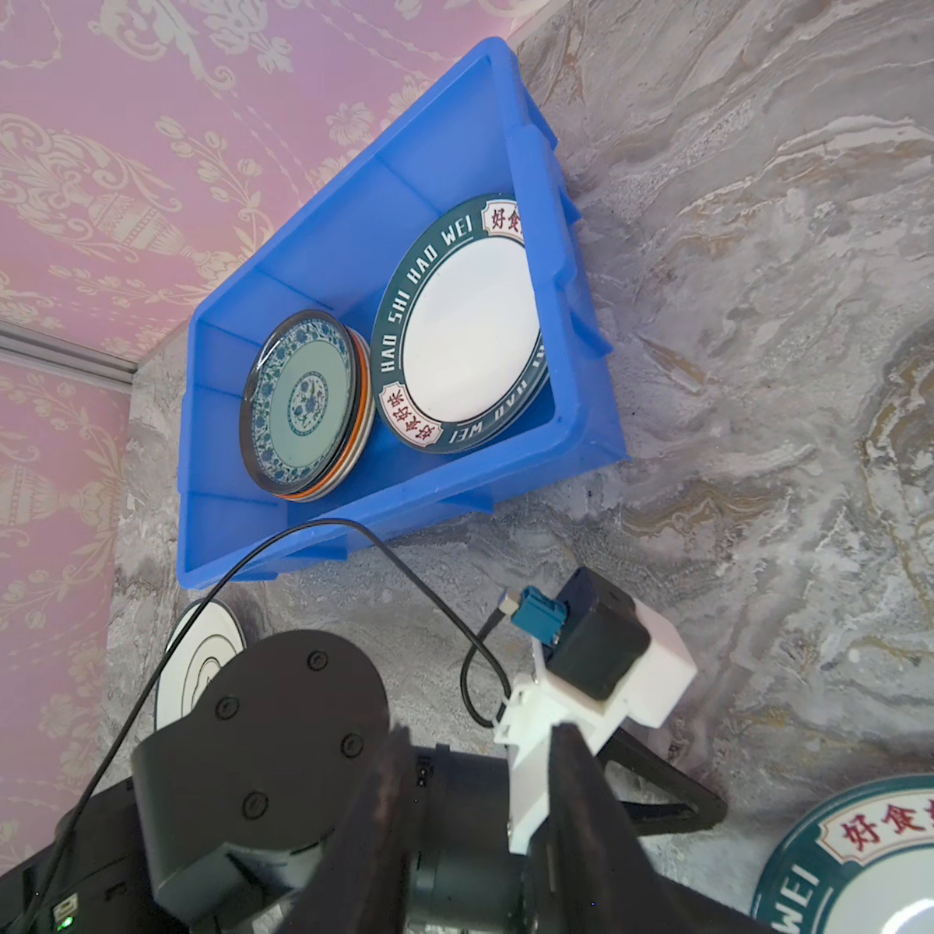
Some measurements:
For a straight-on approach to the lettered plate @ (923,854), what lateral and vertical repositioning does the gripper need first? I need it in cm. 17.6 to the right; 13.6 down
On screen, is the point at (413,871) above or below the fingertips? below
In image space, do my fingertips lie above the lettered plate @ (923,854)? yes
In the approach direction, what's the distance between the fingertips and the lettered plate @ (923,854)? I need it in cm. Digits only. 5.4
